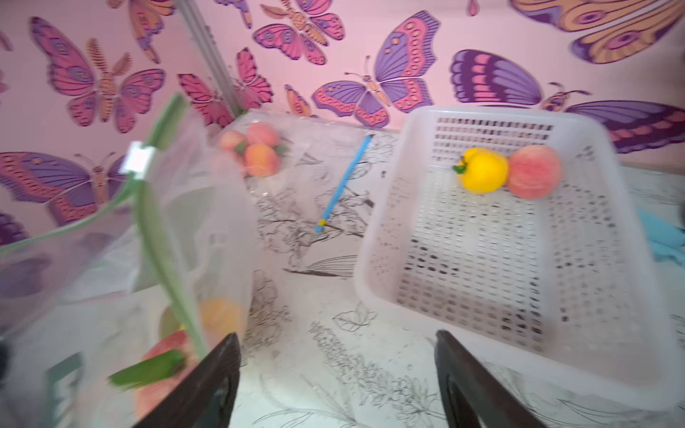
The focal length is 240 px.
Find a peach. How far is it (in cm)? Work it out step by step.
Position in the image: (262, 162)
Edges: (245, 161), (278, 158)
Span in pixels = sqrt((278 - 245)^2 + (161 - 158)^2) = 33 px
Real span: about 6.9 cm
Depth = focal length * real span / span in pixels = 240 * 6.9 / 33 = 50.2 cm
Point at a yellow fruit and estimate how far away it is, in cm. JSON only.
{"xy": [481, 168], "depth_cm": 37.2}
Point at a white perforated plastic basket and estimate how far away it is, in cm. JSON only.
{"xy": [533, 277], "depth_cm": 33.0}
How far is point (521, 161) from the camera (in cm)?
36.3
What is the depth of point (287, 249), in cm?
43.1
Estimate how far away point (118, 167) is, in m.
0.562
